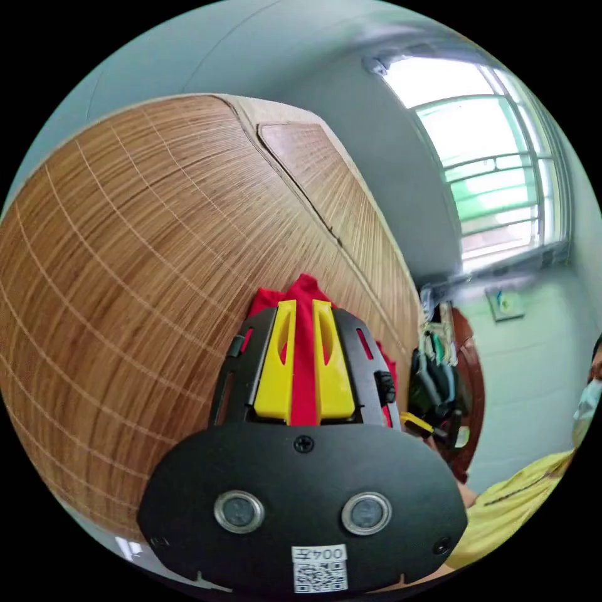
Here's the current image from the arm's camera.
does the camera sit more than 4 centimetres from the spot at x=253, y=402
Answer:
yep
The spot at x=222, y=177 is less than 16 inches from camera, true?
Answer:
yep
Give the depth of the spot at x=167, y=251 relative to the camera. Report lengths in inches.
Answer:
6.4 inches
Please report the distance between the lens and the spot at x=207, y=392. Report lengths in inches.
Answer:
6.7 inches
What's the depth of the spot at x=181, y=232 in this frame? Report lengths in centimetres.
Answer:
17.7 centimetres
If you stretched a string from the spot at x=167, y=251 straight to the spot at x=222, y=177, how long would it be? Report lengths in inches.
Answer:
6.4 inches
